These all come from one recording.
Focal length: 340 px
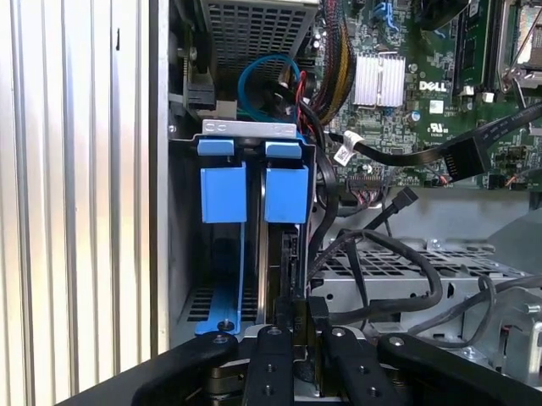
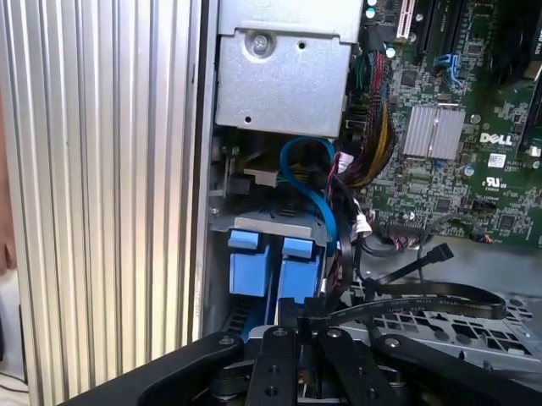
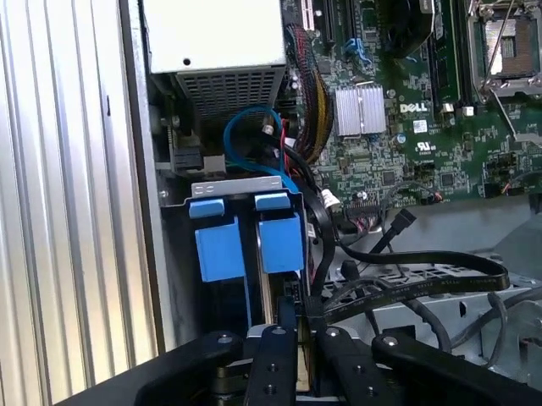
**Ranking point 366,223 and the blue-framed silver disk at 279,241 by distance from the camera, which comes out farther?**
point 366,223

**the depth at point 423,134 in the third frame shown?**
31.1 cm

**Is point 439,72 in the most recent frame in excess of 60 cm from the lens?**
no

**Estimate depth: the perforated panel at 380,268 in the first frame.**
25.8 cm

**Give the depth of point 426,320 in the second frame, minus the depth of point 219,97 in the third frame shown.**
9.0 cm

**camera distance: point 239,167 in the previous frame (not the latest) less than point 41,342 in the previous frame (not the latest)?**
yes

